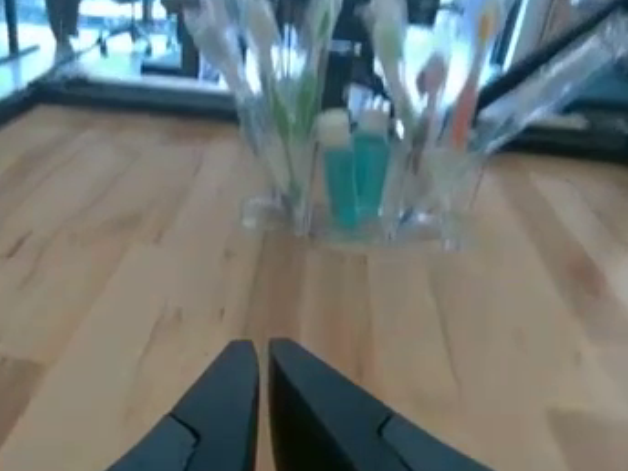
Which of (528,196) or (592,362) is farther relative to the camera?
(528,196)

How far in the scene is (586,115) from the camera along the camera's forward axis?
0.807 metres

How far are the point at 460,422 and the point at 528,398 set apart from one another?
1.90 inches

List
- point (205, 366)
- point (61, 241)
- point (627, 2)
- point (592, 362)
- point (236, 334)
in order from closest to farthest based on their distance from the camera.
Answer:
point (205, 366) < point (236, 334) < point (592, 362) < point (61, 241) < point (627, 2)

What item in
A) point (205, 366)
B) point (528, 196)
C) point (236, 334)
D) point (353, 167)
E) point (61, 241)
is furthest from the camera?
point (528, 196)

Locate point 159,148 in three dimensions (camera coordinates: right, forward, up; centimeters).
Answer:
(-16.5, 61.6, 9.3)

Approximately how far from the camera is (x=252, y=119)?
0.444 m

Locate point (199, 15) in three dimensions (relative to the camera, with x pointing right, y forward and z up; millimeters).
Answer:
(-76, 385, 145)

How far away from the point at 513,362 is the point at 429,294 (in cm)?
7.5

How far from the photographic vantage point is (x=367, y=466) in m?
0.063

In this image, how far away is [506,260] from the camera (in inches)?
19.15

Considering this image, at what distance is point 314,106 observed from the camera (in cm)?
44.0

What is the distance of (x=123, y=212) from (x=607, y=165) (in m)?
0.548

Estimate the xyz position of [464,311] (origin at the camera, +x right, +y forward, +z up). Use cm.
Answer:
(9.6, 41.0, -5.0)

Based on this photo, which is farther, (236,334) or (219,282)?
(219,282)

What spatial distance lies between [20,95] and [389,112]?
475mm

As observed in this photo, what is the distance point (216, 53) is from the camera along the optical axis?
0.396 m

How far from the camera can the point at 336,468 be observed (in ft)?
0.221

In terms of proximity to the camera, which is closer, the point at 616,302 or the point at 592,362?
the point at 592,362

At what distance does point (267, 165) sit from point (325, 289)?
11.9 centimetres

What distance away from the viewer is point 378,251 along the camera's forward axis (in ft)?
1.545

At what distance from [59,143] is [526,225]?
0.463m

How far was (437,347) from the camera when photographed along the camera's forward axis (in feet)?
1.212
